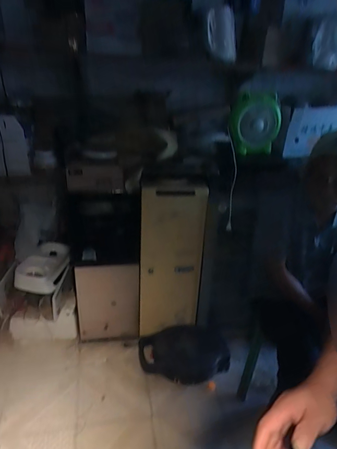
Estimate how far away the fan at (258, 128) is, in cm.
139.5
